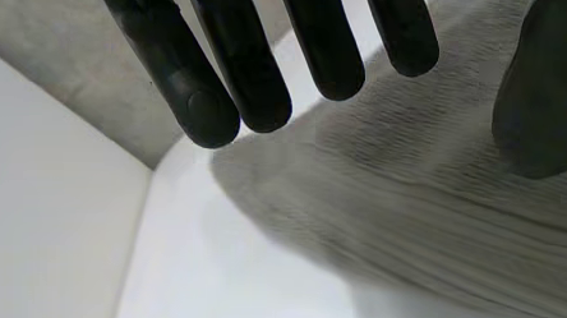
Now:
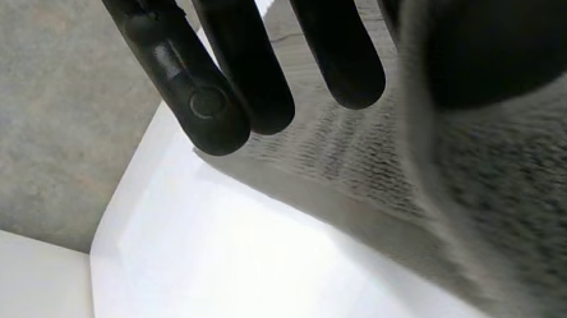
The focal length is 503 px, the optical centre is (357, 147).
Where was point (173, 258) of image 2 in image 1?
[212, 222]
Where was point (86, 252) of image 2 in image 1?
[151, 168]
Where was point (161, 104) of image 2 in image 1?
hidden
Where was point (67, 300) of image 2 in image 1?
[119, 210]
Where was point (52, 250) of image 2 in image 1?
[125, 158]
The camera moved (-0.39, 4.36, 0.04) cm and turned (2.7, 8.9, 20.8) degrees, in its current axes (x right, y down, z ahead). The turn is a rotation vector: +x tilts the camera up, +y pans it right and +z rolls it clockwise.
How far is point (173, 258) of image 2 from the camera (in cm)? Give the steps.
In image 1: (212, 222)
Lens distortion: small
Without the rotation = (212, 222) rotated by (-2.7, -8.9, -20.8) degrees = (166, 315)
Shift in y = 315 - 258 = 57 px
Pixels from centre = 315 - 147 = 168 px
Depth = (focal length * move down - pixels from centre * move ahead) / shift = (503 * 4.36 - 168 * 0.04) / 57 = (2193.08 - 6.72) / 57 = 2186.36 / 57 = 38.4 cm
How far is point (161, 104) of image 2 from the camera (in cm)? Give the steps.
In image 1: hidden, so can't triangulate
Depth by eye: about 65.0 cm
